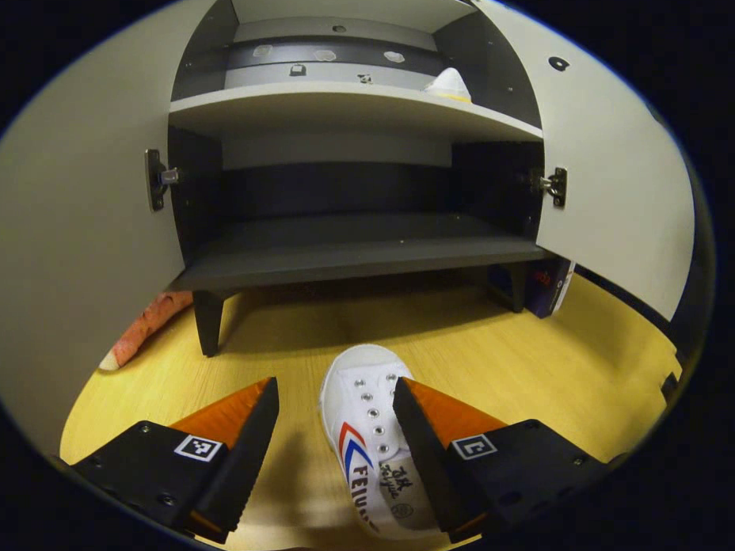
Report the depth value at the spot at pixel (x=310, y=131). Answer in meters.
The spot at pixel (x=310, y=131) sits about 0.340 meters away.
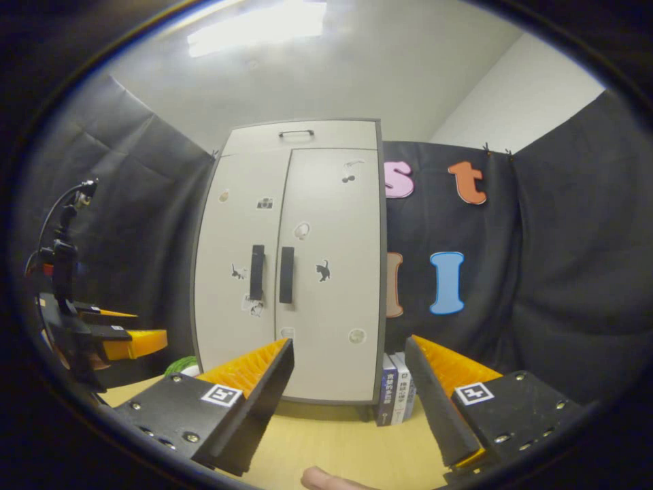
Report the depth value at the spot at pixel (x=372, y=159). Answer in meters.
The spot at pixel (x=372, y=159) sits about 0.576 meters away.
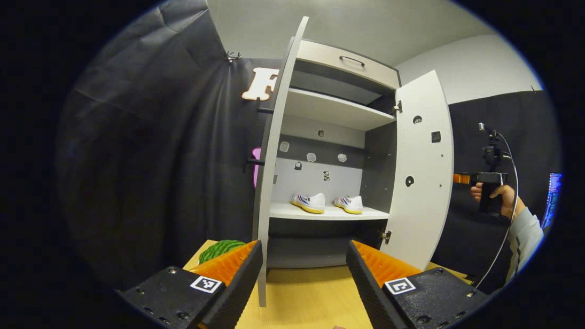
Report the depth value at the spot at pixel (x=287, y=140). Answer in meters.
The spot at pixel (x=287, y=140) sits about 0.766 meters away.
